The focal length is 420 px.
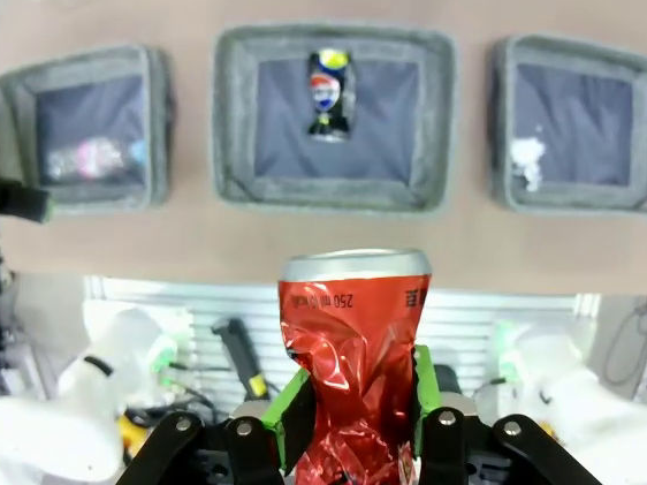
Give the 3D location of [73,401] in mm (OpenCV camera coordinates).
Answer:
(-376, 231, 522)

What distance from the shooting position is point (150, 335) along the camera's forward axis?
0.757 metres

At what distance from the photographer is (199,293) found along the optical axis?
0.774 metres

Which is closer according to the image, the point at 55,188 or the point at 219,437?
the point at 219,437

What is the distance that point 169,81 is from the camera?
0.539 metres

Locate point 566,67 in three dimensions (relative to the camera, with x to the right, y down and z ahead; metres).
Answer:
(0.336, -0.249, 0.486)

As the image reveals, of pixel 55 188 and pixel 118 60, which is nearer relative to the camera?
pixel 118 60

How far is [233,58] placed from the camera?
20.13 inches

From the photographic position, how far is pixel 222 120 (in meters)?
0.505

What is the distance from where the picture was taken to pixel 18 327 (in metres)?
1.749

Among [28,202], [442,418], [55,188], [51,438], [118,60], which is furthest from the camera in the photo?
[55,188]

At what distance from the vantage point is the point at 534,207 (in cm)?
47.4

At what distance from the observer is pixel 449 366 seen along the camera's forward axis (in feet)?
2.552

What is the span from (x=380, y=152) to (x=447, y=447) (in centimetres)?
47.9

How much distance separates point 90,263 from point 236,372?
1.117 ft

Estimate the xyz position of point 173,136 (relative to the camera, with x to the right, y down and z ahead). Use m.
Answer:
(-0.212, -0.151, 0.560)

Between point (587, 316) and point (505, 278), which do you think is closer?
point (505, 278)

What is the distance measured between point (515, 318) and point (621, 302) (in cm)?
116.8

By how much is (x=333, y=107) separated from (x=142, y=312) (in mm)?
562

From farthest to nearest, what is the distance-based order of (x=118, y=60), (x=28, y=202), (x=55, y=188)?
(x=55, y=188) → (x=118, y=60) → (x=28, y=202)

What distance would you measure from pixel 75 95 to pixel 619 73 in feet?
2.673

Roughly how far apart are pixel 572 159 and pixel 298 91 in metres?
0.393

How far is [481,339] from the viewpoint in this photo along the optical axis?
0.766 metres
